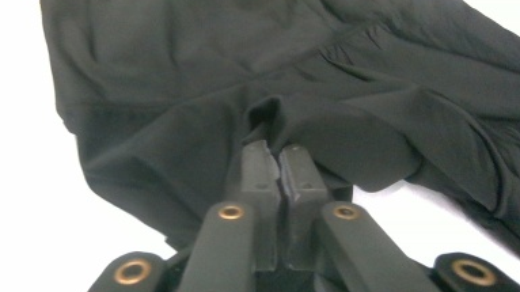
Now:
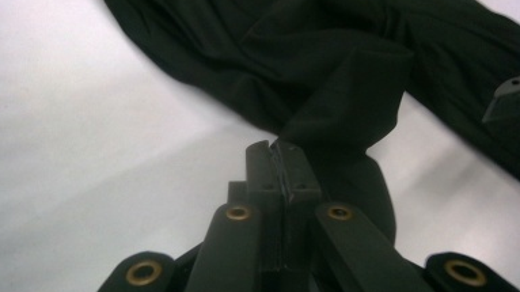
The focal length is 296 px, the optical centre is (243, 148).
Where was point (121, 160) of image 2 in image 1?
out of view
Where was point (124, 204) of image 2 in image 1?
out of view
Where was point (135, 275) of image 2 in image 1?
on the gripper
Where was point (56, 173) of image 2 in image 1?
out of view
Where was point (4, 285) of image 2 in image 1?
out of view
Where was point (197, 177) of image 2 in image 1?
out of view
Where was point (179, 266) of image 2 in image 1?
on the gripper
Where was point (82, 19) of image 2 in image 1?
[78, 244]
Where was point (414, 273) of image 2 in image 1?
on the gripper
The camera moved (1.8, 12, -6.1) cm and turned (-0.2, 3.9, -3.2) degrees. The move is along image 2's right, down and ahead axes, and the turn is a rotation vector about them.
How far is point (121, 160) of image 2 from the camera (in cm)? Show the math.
Match in image 1: out of view, so can't triangulate
Depth ≈ 15.0 cm
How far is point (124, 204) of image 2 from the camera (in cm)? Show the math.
Match in image 1: out of view, so can't triangulate
Depth ≈ 14.0 cm
